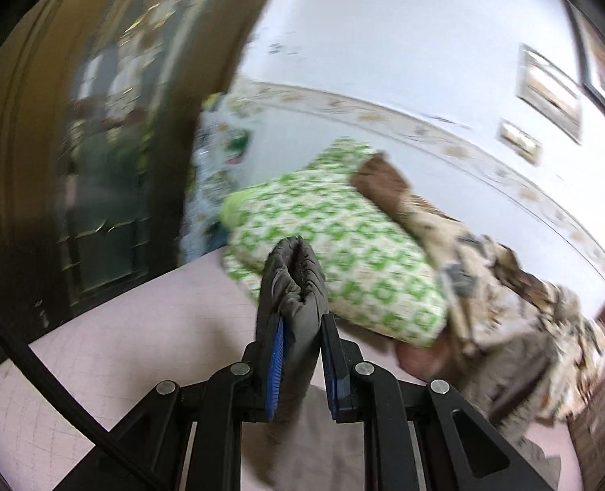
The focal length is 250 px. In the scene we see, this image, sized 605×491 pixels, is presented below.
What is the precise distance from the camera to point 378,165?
58.5 cm

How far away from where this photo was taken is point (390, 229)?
0.49 meters

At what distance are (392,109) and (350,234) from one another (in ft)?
1.68

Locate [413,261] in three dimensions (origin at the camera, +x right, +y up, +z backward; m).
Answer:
(0.215, -0.029, -0.442)

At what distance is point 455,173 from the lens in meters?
0.65

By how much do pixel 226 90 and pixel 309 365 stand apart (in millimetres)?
956

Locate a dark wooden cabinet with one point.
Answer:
(84, 150)

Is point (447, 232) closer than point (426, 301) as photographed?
No

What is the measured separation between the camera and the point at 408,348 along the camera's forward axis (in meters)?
0.52

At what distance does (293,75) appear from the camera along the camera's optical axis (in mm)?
769

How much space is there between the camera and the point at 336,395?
0.07 metres

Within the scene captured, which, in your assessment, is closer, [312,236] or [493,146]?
[312,236]

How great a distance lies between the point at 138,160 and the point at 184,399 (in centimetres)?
79.3

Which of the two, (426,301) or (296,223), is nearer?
(426,301)

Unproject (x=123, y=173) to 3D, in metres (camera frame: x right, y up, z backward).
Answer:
(-0.542, 0.227, -0.580)

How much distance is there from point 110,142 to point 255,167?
1.773 ft

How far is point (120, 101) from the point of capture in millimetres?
450

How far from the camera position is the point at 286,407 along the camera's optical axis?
114mm
